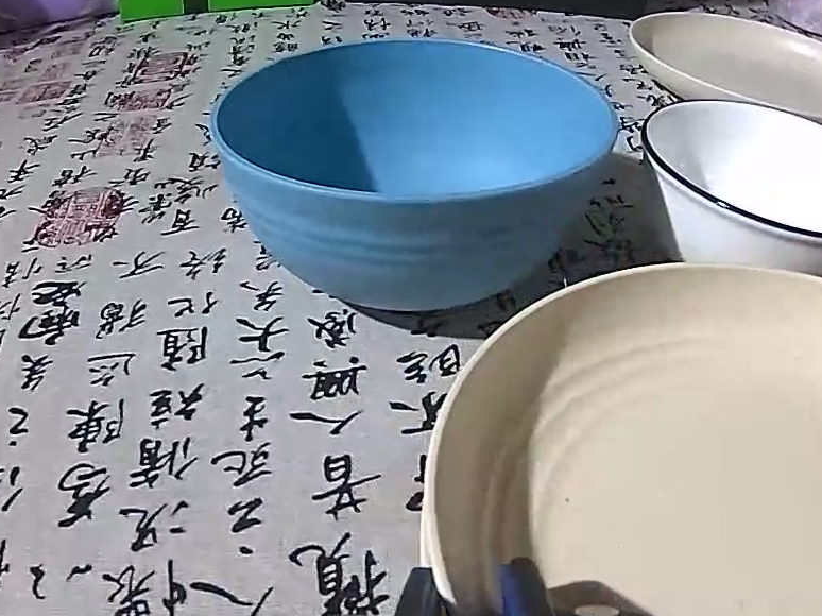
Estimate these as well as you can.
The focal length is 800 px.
- Give me the width of the blue bowl, please.
- Maybe 0.123 m.
- Range to the large cream plate at pixel (724, 450)?
- About 0.216 m.
- Can you tell how far the blue bowl is from the camera?
- Its depth is about 0.358 m.
